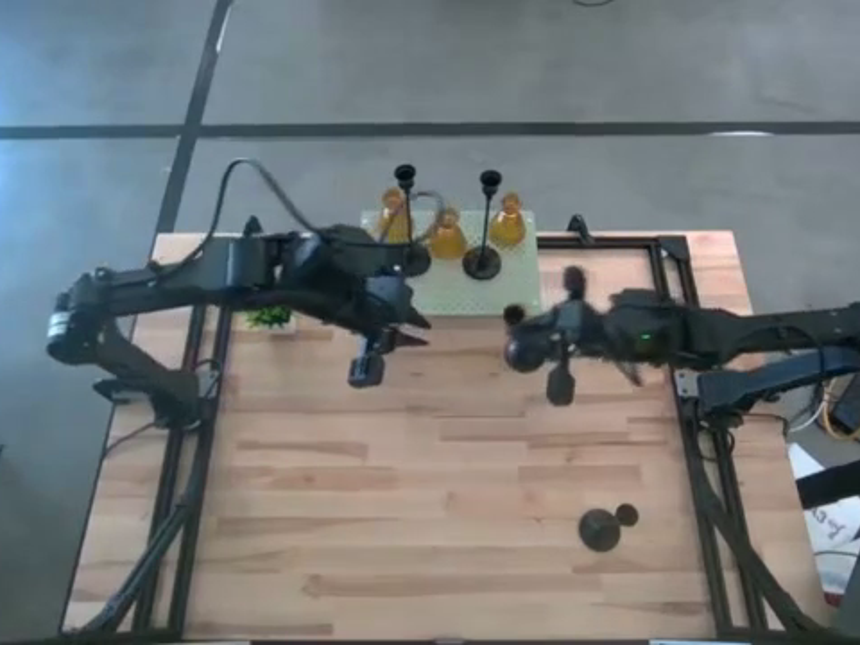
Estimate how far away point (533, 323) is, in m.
0.804
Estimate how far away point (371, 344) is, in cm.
70.6
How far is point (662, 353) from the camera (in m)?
0.737
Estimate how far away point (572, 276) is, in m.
0.789
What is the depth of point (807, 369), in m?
0.796
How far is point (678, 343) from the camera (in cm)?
70.0
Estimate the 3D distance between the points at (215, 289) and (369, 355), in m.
0.188
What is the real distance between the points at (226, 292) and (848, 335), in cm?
71.2
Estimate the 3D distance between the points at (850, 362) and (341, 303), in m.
0.664
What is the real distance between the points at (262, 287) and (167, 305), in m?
0.117
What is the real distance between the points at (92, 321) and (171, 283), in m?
0.110
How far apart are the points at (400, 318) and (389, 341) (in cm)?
6.0
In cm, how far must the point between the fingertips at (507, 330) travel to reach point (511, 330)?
1.0
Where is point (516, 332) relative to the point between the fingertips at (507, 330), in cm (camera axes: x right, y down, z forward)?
1.1, 0.2, -1.5
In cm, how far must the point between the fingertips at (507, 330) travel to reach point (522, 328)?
2.2
